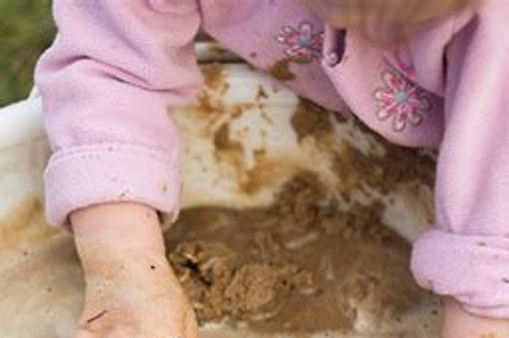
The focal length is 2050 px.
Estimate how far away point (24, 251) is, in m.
1.05
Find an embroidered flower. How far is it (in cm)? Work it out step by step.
Pixel: (400, 100)
Opposite edges: (382, 72), (418, 124)
Span in pixels = sqrt((418 - 382)^2 + (124 - 72)^2) = 63 px
True span: about 3.0 cm
Depth = focal length * true span / span in pixels = 2050 * 3.0 / 63 = 97.6 cm
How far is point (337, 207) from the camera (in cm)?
106.4
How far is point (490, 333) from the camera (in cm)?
92.1
